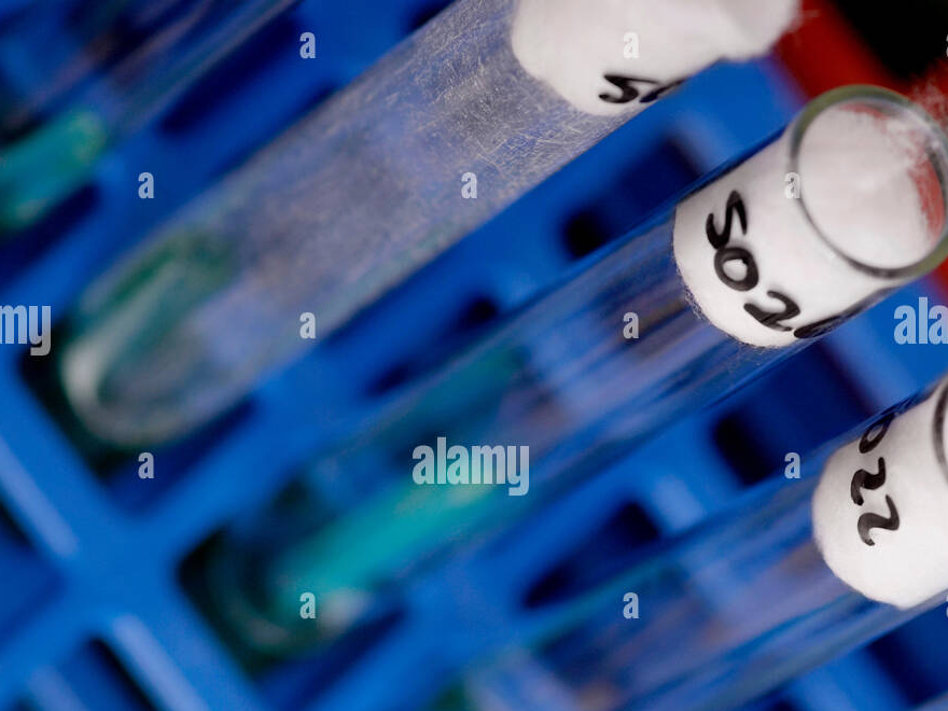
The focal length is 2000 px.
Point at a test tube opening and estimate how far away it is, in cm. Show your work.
Position in the image: (889, 186)
Endpoints: (821, 96), (934, 268)
Size in pixels = sqrt((934 - 821)^2 + (268 - 96)^2) = 206 px
True size: about 1.6 cm
Distance from the camera = focal length * true size / size in pixels = 2000 * 1.6 / 206 = 15.5 cm
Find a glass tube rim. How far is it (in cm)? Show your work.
Position in the image: (940, 168)
Endpoints: (828, 89), (947, 255)
Size in pixels = sqrt((947 - 828)^2 + (255 - 89)^2) = 204 px
True size: about 1.6 cm
Distance from the camera = focal length * true size / size in pixels = 2000 * 1.6 / 204 = 15.7 cm
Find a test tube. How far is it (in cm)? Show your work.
Position in the image: (607, 372)
Endpoints: (226, 618), (943, 136)
Size in pixels = sqrt((943 - 226)^2 + (618 - 136)^2) = 864 px
True size: about 7.8 cm
Distance from the camera = focal length * true size / size in pixels = 2000 * 7.8 / 864 = 18.1 cm
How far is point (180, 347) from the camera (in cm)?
19.7
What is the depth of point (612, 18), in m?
0.147
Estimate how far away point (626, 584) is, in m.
0.200
